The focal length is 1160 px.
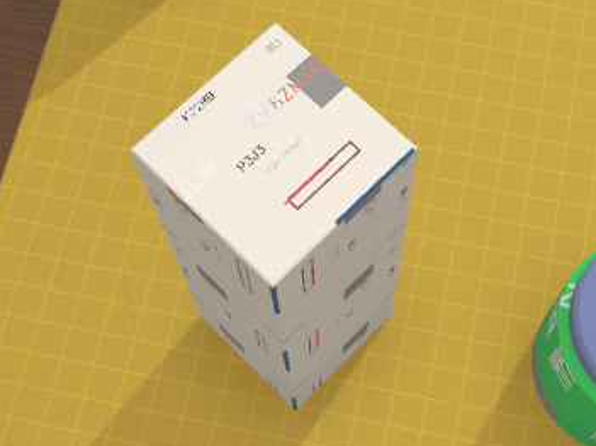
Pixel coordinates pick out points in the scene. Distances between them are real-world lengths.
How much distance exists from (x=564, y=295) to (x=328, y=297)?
124 mm

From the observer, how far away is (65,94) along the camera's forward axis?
65.2 cm

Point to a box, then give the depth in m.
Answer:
[282,211], 0.389 m

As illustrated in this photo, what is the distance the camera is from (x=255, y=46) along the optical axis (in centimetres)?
41.0

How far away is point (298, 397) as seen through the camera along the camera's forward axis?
56.5 cm

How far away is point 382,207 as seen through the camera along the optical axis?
0.418 m

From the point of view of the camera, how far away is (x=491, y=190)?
2.048 feet

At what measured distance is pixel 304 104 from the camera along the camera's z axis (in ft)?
1.319

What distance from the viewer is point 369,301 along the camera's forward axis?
1.731ft

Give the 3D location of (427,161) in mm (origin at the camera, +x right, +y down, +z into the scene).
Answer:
(71, -33, 631)

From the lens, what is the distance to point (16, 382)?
59.8 cm

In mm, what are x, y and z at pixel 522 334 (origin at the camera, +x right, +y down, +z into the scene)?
(116, 58, 597)

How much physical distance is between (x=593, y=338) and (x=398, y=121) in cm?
19.5
